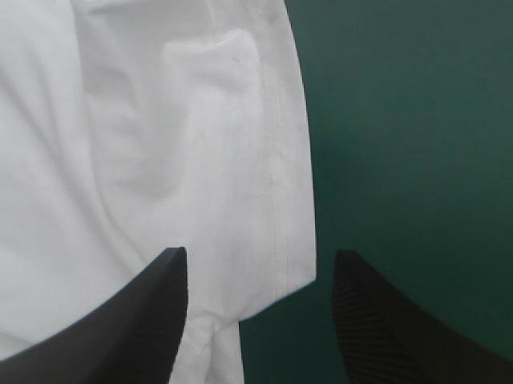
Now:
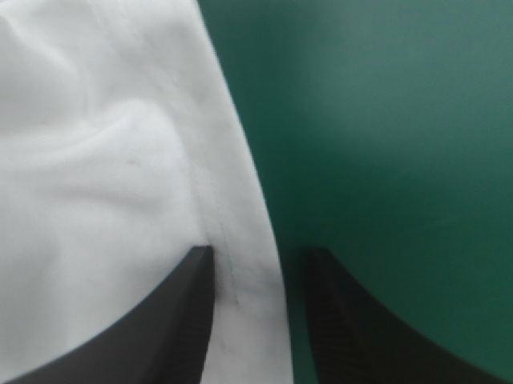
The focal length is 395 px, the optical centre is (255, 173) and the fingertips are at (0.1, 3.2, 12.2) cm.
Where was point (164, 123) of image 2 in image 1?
[251, 41]
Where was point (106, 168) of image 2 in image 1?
[220, 61]
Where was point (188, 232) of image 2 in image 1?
[257, 107]
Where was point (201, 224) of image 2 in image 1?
[264, 102]
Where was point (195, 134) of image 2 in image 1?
[267, 44]
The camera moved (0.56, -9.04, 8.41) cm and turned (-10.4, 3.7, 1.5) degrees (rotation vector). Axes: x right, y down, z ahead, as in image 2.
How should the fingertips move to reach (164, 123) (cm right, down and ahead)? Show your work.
In image 1: (251, 41)
Lens distortion: small
With the camera's turn undone = (251, 41) rotated by (10.4, -3.7, -1.5) degrees = (219, -45)
Parallax in y = -45 − 123 = -168 px
Pixels from centre = -45 − 173 = -218 px
Depth = (focal length × move down − pixels from centre × move ahead) / parallax = (395 × (-9.04) − (-218) × 8.41) / (-168) = (-3570.8 − (-1833.38)) / (-168) = -1737.42 / (-168) = 10.3 cm
Right of the camera = (x − centre x) × depth / focal length = (164 − 255) × 10.3 / 395 = -2.4 cm
Down from the camera = (y − centre y) × depth / focal length = (123 − 173) × 10.3 / 395 = -1.3 cm
Offset = (right, down, depth) − fingertips = (-2.4, -1.3, 10.3) − (0.1, 3.2, 12.2) = (-2.5, -4.5, -1.9) cm
Between the fingers? no
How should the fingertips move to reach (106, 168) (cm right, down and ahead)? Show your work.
In image 1: (220, 61)
Lens distortion: small
With the camera's turn undone = (220, 61) rotated by (10.4, -3.7, -1.5) degrees = (186, -22)
Parallax in y = -22 − 168 = -190 px
Pixels from centre = -22 − 173 = -195 px
Depth = (focal length × move down − pixels from centre × move ahead) / parallax = (395 × (-9.04) − (-195) × 8.41) / (-190) = (-3570.8 − (-1639.95)) / (-190) = -1930.85 / (-190) = 10.2 cm
Right of the camera = (x − centre x) × depth / focal length = (106 − 255) × 10.2 / 395 = -3.8 cm
Down from the camera = (y − centre y) × depth / focal length = (168 − 173) × 10.2 / 395 = -0.1 cm
Offset = (right, down, depth) − fingertips = (-3.8, -0.1, 10.2) − (0.1, 3.2, 12.2) = (-3.9, -3.3, -2.0) cm
Between the fingers? no
